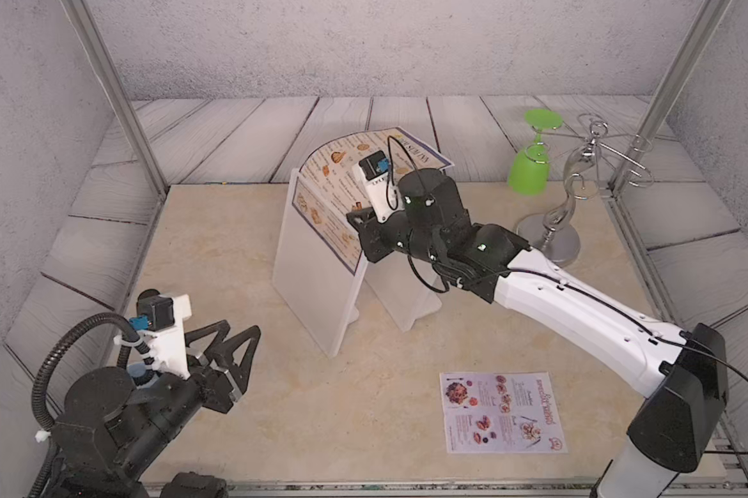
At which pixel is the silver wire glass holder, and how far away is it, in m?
(607, 159), 0.910 m
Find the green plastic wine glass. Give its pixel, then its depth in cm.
(529, 166), 102.4 cm
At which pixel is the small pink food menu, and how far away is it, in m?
(504, 412), 0.870 m
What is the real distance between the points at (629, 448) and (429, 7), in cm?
79.3
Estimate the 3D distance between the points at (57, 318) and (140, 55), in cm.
54.1
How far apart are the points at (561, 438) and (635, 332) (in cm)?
46.3
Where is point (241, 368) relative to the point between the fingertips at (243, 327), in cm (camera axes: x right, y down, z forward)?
0.9, 3.8, -4.7
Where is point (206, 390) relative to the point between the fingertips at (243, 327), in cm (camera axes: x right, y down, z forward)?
-1.7, 4.8, -9.2
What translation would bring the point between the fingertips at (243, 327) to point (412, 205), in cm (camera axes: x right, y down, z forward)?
21.3, -15.6, -4.5
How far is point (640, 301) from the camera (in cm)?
102.7
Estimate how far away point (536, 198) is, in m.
1.016
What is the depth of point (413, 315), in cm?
93.2
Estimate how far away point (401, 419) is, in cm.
86.1
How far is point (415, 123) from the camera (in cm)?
115.2
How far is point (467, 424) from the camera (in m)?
0.851
